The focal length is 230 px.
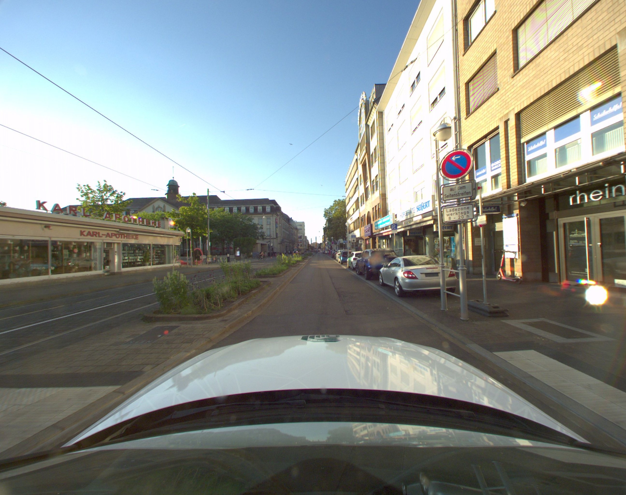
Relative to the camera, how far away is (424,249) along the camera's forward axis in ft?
54.1

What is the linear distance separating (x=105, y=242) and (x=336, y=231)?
58236 mm

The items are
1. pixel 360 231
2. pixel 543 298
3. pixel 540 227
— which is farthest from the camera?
pixel 360 231

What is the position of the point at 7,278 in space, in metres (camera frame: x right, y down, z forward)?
(-15.95, 1.66, 12.05)

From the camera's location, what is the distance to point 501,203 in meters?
9.47

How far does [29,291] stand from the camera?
36.8 feet

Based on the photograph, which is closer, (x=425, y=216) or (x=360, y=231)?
(x=425, y=216)

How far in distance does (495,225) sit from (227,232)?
56.9 meters

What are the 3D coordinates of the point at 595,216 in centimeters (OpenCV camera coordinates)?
(838, -87, 704)

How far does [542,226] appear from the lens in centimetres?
871

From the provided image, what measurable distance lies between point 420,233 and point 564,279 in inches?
334

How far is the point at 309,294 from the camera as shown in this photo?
851 cm

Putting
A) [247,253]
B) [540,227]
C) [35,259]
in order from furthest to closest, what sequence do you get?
[247,253] > [35,259] > [540,227]

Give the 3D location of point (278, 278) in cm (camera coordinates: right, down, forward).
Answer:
(-220, 175, 1307)

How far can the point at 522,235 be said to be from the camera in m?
8.76

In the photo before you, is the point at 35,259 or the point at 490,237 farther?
the point at 35,259

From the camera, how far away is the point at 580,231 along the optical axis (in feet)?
28.6

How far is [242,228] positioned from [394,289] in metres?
67.8

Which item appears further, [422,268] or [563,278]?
[563,278]

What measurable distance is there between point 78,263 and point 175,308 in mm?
15881

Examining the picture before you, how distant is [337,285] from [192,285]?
600 centimetres

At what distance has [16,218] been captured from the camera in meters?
12.1

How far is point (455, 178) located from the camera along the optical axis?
508 cm
